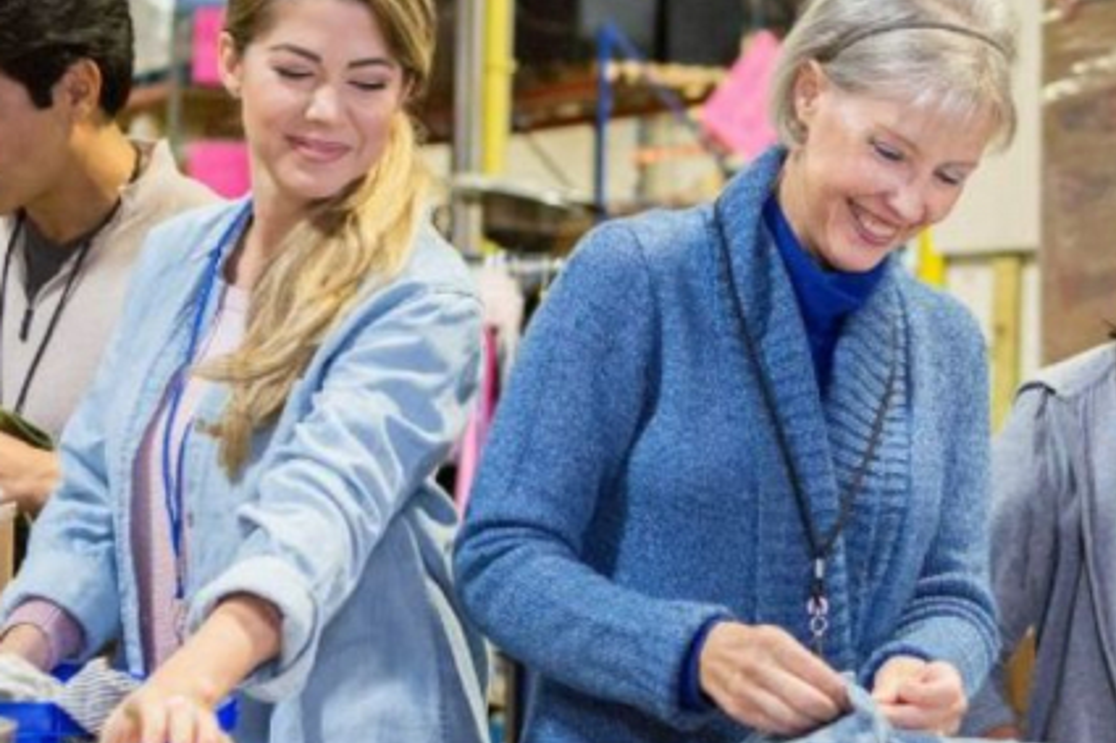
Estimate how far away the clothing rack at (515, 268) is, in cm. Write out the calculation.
Edge pixels: (473, 265), (559, 271)
True span ≈ 19.0 cm
Span in the image = √((559 − 473)² + (271 − 265)²) = 86 px
Focal length ≈ 2330 px
Distance = focal length × true span / span in the image = 2330 × 19.0 / 86 = 514.8 cm
